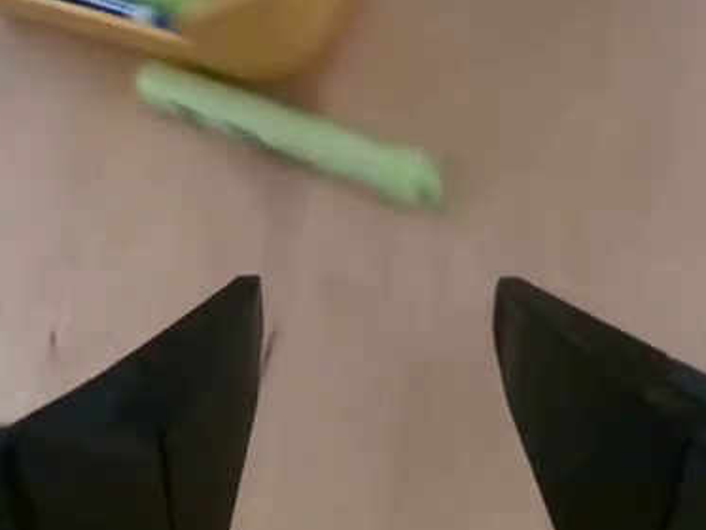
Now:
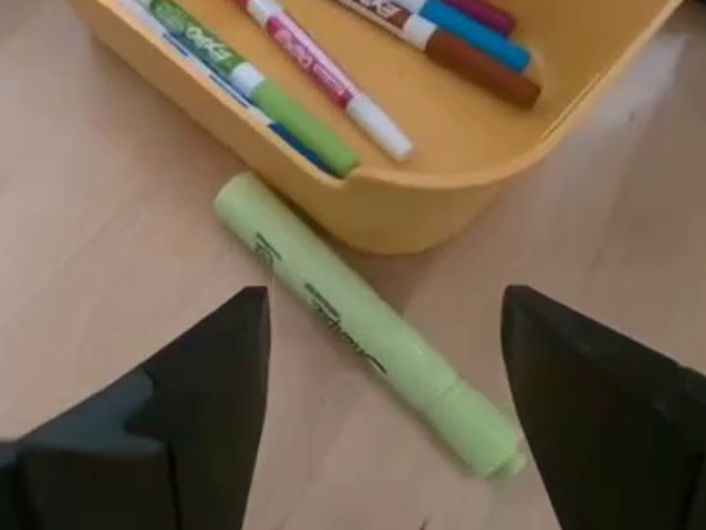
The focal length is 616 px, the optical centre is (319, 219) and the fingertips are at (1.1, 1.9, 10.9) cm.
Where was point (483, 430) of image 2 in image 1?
[398, 169]
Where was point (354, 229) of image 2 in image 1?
[237, 64]
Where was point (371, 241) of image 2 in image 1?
[259, 67]
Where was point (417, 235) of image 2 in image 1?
[290, 45]
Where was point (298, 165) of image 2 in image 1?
[164, 39]
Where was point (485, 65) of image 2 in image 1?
out of view
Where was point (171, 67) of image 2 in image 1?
[57, 11]
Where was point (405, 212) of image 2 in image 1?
[257, 32]
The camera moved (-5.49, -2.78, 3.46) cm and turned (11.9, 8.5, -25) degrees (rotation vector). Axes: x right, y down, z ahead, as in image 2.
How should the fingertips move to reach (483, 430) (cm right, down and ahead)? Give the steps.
Same point in image 1: (398, 169)
Lens distortion: small
Corrected for the turn = (398, 169) rotated by (-11.9, -8.5, 25) degrees = (295, 312)
Shift in x = 295 − 483 = -188 px
Pixels from centre = 295 − 319 = -24 px
Depth = (focal length × move right − pixels from centre × move ahead) ÷ shift = (616 × (-5.49) − (-24) × 3.46) ÷ (-188) = (-3381.84 − (-83.04)) ÷ (-188) = -3298.8 ÷ (-188) = 17.5 cm
Right of the camera = (x − centre x) × depth ÷ focal length = (483 − 319) × 17.5 ÷ 616 = 4.7 cm
Down from the camera = (y − centre y) × depth ÷ focal length = (430 − 219) × 17.5 ÷ 616 = 6.0 cm
Offset = (right, down, depth) − fingertips = (4.7, 6.0, 17.5) − (1.1, 1.9, 10.9) = (3.6, 4.1, 6.6) cm
Between the fingers? no
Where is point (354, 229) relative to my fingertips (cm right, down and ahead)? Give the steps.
Same point in image 1: (237, 64)
Lens distortion: small
Corrected for the turn = (237, 64) rotated by (-11.9, -8.5, 25) degrees = (195, 150)
Shift in x = 195 − 354 = -159 px
Pixels from centre = 195 − 319 = -124 px
Depth = (focal length × move right − pixels from centre × move ahead) ÷ shift = (616 × (-5.49) − (-124) × 3.46) ÷ (-159) = (-3381.84 − (-429.04)) ÷ (-159) = -2952.8 ÷ (-159) = 18.6 cm
Right of the camera = (x − centre x) × depth ÷ focal length = (354 − 319) × 18.6 ÷ 616 = 1.1 cm
Down from the camera = (y − centre y) × depth ÷ focal length = (229 − 219) × 18.6 ÷ 616 = 0.3 cm
Offset = (right, down, depth) − fingertips = (1.1, 0.3, 18.6) − (1.1, 1.9, 10.9) = (0.0, -1.6, 7.7) cm
Between the fingers? no
